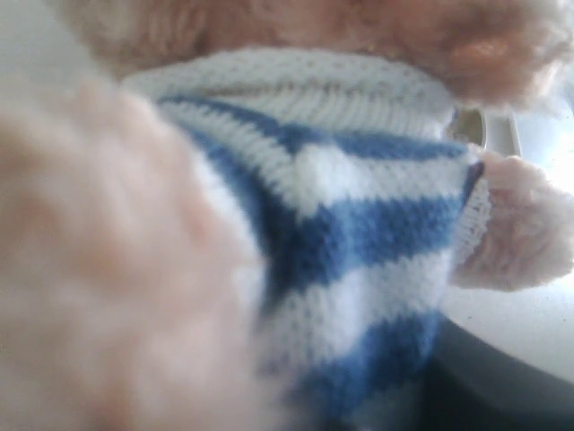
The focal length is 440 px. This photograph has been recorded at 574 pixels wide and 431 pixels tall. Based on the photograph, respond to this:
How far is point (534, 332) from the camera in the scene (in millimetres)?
368

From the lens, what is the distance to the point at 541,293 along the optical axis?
0.40 metres

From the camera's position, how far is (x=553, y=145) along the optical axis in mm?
522

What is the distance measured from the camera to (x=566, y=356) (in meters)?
0.38

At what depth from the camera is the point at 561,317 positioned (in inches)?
15.59

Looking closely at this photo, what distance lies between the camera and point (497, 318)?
1.161 ft
